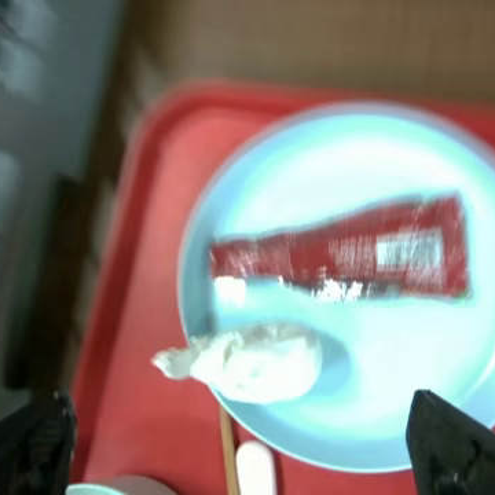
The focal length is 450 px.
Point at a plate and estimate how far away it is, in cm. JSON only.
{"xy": [352, 156], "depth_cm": 24.2}
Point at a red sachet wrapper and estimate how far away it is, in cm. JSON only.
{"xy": [387, 252], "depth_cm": 22.8}
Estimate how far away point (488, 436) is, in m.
0.070
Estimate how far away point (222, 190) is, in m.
0.256
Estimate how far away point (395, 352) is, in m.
0.232
